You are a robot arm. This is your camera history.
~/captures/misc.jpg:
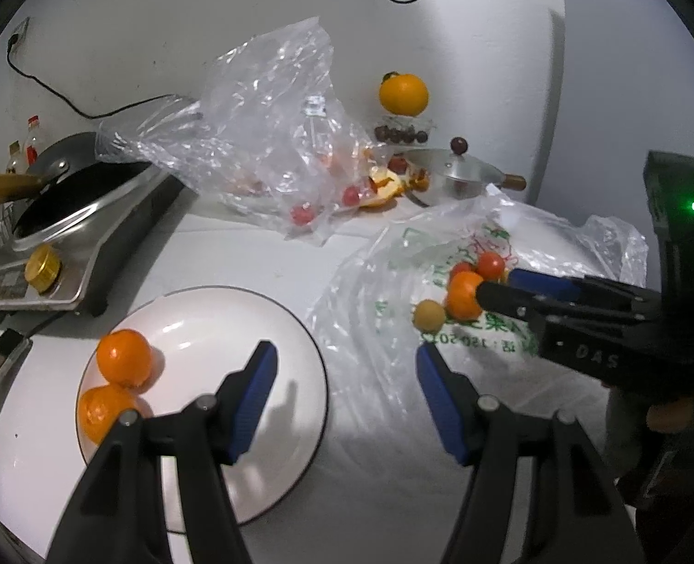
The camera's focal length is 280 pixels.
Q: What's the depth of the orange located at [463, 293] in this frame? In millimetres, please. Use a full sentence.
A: The image puts the orange located at [463, 293] at a depth of 214 millimeters.
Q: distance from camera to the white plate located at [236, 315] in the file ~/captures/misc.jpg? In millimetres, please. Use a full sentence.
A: Relative to the camera, the white plate located at [236, 315] in the file ~/captures/misc.jpg sits at a depth of 199 millimeters.
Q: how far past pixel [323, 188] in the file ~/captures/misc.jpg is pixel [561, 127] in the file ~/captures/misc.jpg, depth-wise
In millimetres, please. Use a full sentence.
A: Relative to pixel [323, 188] in the file ~/captures/misc.jpg, pixel [561, 127] in the file ~/captures/misc.jpg is further back by 92 millimeters.
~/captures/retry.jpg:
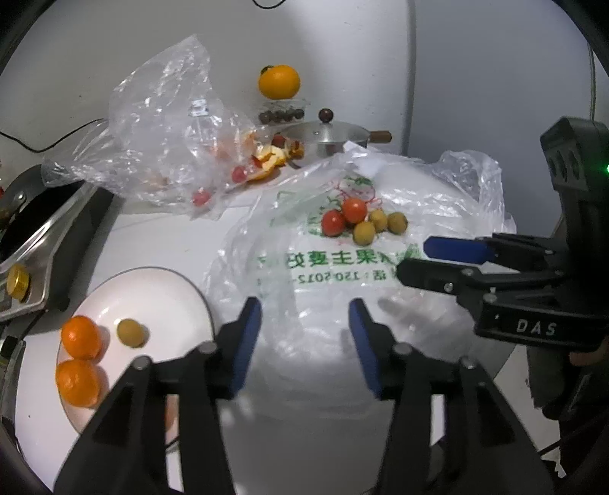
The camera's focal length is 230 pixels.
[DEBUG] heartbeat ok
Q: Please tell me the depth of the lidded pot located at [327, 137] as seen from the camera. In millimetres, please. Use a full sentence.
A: The lidded pot located at [327, 137] sits 373 millimeters from the camera.
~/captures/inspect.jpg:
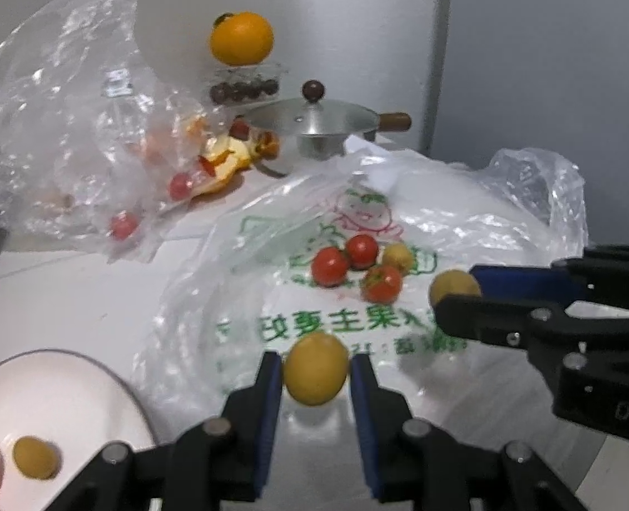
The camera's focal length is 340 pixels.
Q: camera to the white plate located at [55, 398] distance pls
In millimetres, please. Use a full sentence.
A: Measured from the camera, the white plate located at [55, 398] is 148 millimeters away.
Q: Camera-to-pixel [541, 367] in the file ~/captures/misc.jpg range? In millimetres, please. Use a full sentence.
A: Pixel [541, 367] in the file ~/captures/misc.jpg appears at a camera distance of 188 millimeters.
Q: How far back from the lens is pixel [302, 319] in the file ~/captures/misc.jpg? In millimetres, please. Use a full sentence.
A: Pixel [302, 319] in the file ~/captures/misc.jpg appears at a camera distance of 224 millimeters.
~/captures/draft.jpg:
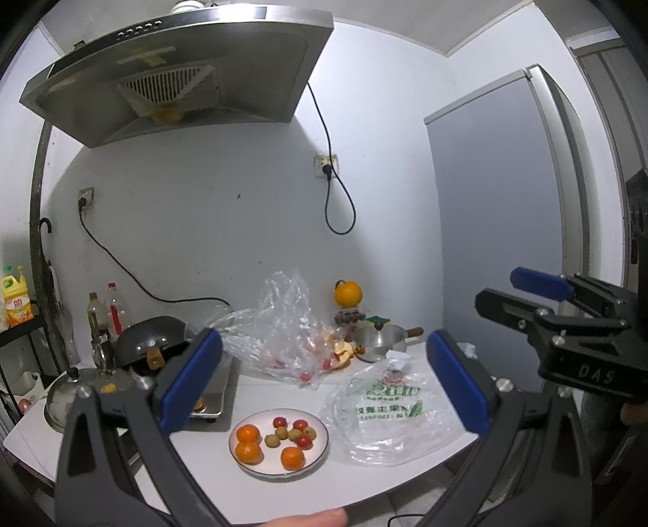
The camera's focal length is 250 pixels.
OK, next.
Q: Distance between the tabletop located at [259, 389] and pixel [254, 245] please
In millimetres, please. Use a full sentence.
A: The estimated distance from pixel [254, 245] to the tabletop located at [259, 389] is 488 millimeters.
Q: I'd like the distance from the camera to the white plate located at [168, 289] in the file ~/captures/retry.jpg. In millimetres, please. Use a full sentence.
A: The white plate located at [168, 289] in the file ~/captures/retry.jpg sits 183 millimeters from the camera.
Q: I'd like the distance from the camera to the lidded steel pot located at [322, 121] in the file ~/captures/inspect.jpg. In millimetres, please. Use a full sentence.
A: Relative to the camera, the lidded steel pot located at [322, 121] in the file ~/captures/inspect.jpg sits at a depth of 378 millimeters.
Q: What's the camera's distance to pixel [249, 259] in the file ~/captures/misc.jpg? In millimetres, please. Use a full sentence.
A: The z-distance from the camera to pixel [249, 259] in the file ~/captures/misc.jpg is 289 millimeters.
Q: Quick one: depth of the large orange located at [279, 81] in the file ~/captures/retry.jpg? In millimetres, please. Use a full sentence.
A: The large orange located at [279, 81] in the file ~/captures/retry.jpg is at a depth of 418 millimeters.
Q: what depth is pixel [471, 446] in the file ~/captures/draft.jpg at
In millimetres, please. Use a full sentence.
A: Along the camera's viewing axis, pixel [471, 446] in the file ~/captures/draft.jpg is 287 millimeters out.
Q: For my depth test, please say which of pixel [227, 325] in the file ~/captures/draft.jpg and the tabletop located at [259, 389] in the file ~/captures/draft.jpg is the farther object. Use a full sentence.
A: Of pixel [227, 325] in the file ~/captures/draft.jpg and the tabletop located at [259, 389] in the file ~/captures/draft.jpg, the one with the larger depth is pixel [227, 325] in the file ~/captures/draft.jpg.
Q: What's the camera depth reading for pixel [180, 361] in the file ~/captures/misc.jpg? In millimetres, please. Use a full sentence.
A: The distance between the camera and pixel [180, 361] in the file ~/captures/misc.jpg comes out to 178 millimeters.
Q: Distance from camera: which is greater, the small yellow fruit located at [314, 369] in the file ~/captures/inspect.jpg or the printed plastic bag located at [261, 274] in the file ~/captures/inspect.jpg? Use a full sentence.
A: Of the small yellow fruit located at [314, 369] in the file ~/captures/inspect.jpg and the printed plastic bag located at [261, 274] in the file ~/captures/inspect.jpg, the camera is farther from the printed plastic bag.
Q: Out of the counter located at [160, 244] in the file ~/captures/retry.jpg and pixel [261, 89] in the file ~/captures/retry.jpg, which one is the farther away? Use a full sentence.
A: Out of the counter located at [160, 244] in the file ~/captures/retry.jpg and pixel [261, 89] in the file ~/captures/retry.jpg, the one further from the camera is pixel [261, 89] in the file ~/captures/retry.jpg.
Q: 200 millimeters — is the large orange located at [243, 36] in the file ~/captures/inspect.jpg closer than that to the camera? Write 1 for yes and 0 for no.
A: 0
